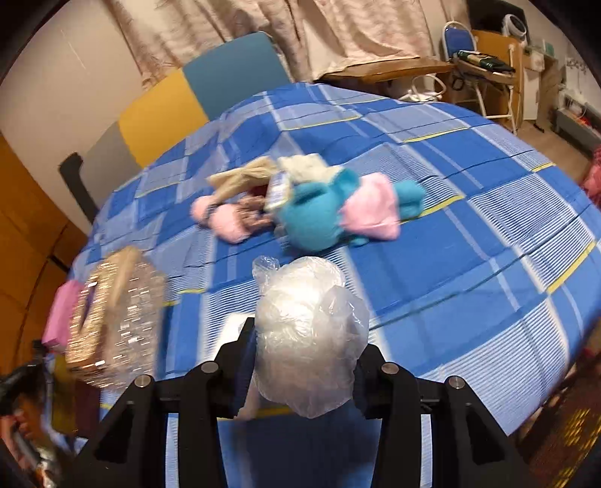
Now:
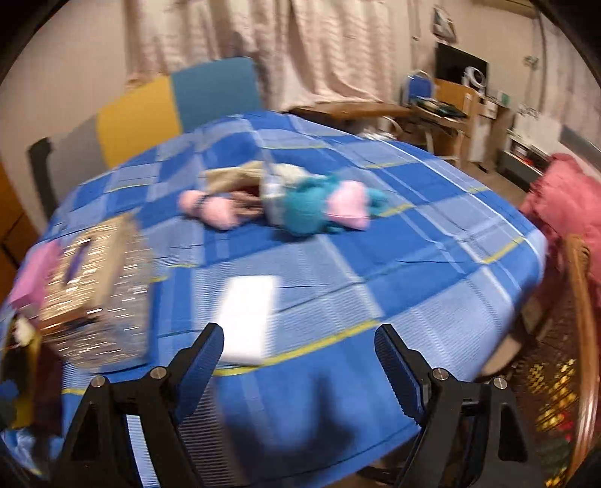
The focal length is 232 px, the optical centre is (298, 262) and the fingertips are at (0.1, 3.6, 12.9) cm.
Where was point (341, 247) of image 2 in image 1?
[364, 269]
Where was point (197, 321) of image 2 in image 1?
[199, 359]
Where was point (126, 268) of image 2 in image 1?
[130, 309]
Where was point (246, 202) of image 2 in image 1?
[258, 206]
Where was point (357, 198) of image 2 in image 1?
[383, 200]
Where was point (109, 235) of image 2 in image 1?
[110, 277]
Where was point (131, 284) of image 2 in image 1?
[136, 324]
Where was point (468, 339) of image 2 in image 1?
[499, 415]
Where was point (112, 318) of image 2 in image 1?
[118, 365]
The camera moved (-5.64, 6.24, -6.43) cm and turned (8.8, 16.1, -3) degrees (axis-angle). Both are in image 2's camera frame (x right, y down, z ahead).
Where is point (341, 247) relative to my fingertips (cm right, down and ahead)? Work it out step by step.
Match in image 1: (364, 269)
Lens distortion: small
Without the rotation = (364, 269) rotated by (-8.8, -16.1, 3) degrees = (296, 306)
Parallax in y = 306 - 247 = 59 px
Pixels from centre = 306 - 262 = 44 px
Depth = (focal length · move down - pixels from centre · move ahead) / parallax = (232 · 6.24 - 44 · (-6.43)) / 59 = (1447.68 - (-282.92)) / 59 = 1730.6 / 59 = 29.3 cm
Right of the camera = (x - centre x) · depth / focal length = (341 - 298) · 29.3 / 232 = 5.4 cm
Down from the camera = (y - centre y) · depth / focal length = (247 - 262) · 29.3 / 232 = -1.9 cm
Offset = (right, down, depth) - fingertips = (5.4, -1.9, 29.3) - (0.1, 3.6, 12.9) = (5.3, -5.5, 16.4) cm
Is that point where the fingertips would close? no
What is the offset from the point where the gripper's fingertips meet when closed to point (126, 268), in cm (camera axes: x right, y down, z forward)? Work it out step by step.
Match in image 1: (130, 309)
Lens distortion: too large to triangulate
Depth ≈ 19.5 cm
Right of the camera ≈ -18.2 cm
Down from the camera ≈ 0.7 cm
Offset = (right, down, depth) - fingertips = (-18.2, 0.7, 19.5) - (0.1, 3.6, 12.9) = (-18.3, -2.9, 6.6) cm
Is that point where the fingertips would close? no
